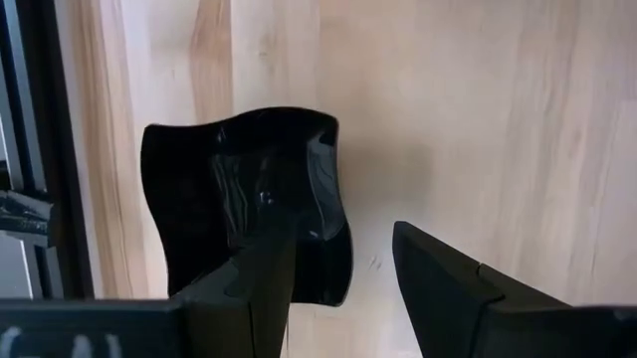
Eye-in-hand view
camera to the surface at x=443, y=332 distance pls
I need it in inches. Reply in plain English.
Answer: Approximately 2.9 inches.
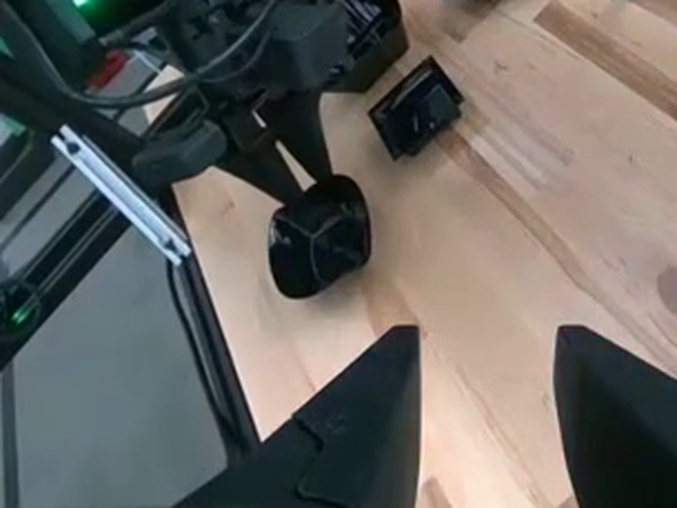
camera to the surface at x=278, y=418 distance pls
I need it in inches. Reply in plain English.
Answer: Approximately 18.8 inches.
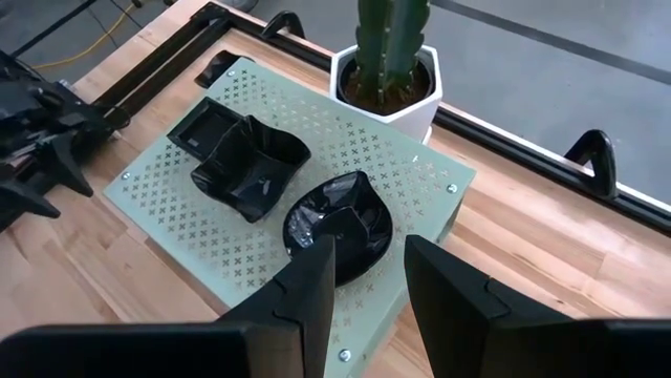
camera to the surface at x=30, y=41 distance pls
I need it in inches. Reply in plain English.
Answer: Approximately 88.9 inches.
